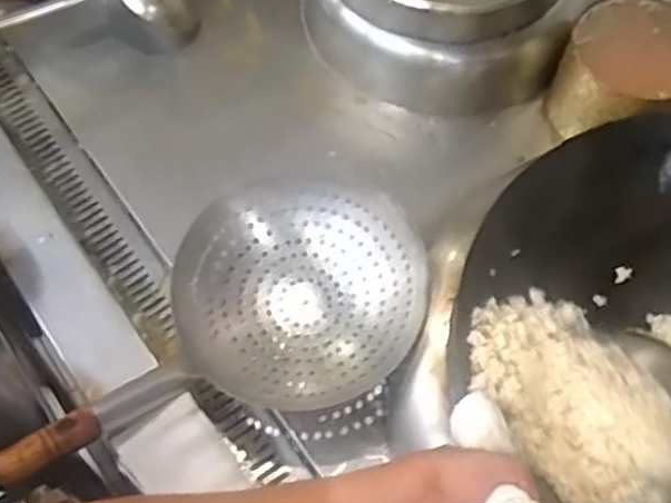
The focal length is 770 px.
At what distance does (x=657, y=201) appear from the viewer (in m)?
0.75

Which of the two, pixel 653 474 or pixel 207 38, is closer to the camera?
pixel 653 474

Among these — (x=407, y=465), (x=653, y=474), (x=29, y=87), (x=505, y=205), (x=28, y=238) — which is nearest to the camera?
(x=407, y=465)

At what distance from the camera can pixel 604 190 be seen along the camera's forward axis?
0.73 metres

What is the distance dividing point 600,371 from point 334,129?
0.47m

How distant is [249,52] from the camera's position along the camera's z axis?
100.9 cm

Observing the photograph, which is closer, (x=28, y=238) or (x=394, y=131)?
(x=28, y=238)

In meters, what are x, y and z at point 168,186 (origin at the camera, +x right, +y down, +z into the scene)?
(-0.209, -0.081, 0.967)

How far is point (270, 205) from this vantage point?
831 millimetres

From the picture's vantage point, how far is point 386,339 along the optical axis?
0.77 metres

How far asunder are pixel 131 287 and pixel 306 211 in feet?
0.71

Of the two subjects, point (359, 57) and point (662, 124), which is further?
point (359, 57)

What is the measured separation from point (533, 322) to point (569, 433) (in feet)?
0.32

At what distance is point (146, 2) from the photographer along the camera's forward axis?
985 mm

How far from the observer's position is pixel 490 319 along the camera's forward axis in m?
0.65

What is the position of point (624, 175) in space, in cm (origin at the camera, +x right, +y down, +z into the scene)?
(27.2, -7.1, 73.4)

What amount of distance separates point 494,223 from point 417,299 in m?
0.12

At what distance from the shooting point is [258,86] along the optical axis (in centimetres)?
98.7

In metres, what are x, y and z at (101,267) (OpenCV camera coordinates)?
(-0.264, 0.019, 0.866)

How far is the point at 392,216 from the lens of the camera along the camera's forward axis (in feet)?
2.64

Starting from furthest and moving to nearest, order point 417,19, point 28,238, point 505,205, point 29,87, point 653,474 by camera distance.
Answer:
point 29,87, point 417,19, point 28,238, point 505,205, point 653,474

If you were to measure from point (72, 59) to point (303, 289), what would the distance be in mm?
469

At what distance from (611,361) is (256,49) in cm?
60.5
